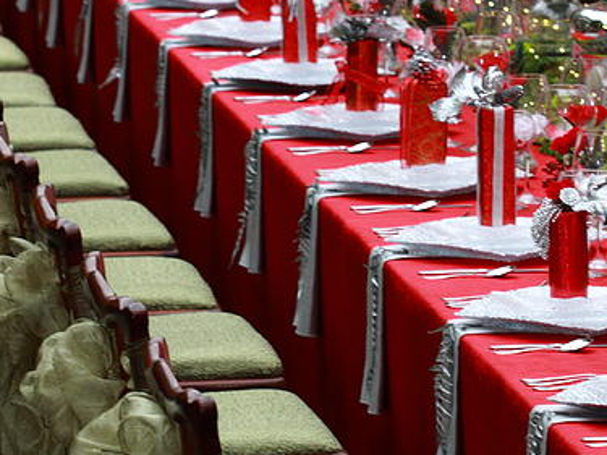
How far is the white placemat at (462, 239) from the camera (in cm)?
586.8
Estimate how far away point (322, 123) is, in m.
7.24
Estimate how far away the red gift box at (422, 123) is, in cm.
660.1
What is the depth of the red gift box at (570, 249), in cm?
520.8
